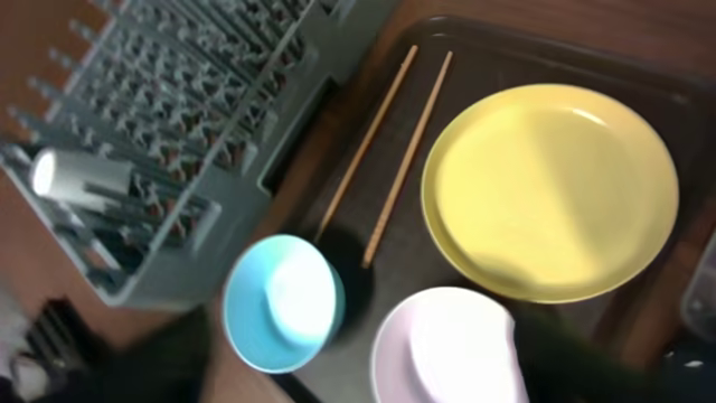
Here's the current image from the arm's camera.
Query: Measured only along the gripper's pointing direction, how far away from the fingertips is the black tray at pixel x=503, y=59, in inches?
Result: 12.2 inches
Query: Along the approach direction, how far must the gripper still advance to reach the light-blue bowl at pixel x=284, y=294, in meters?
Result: 0.228 meters
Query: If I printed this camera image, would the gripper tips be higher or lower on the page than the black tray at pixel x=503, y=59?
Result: lower
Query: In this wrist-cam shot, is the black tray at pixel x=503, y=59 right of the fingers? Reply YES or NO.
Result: YES
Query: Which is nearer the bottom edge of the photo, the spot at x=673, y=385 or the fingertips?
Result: the spot at x=673, y=385
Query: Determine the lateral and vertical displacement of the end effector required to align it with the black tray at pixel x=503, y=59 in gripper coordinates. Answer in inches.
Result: 5.7 inches right, 1.9 inches up
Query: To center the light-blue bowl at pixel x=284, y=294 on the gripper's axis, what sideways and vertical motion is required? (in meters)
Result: 0.074 meters left, 0.174 meters down
